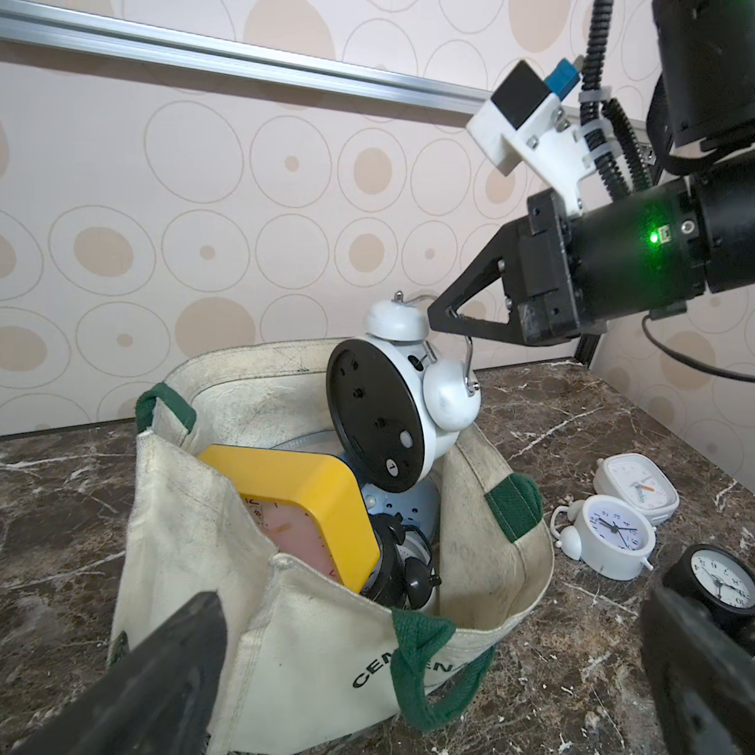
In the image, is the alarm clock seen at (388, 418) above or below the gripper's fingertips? above
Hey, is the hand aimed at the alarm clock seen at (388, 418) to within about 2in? nope
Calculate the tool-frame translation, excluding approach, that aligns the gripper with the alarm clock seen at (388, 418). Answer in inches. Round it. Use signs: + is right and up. (-1, -3)
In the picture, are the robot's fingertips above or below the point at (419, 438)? below
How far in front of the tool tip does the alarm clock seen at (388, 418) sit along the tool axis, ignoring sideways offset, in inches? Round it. 8
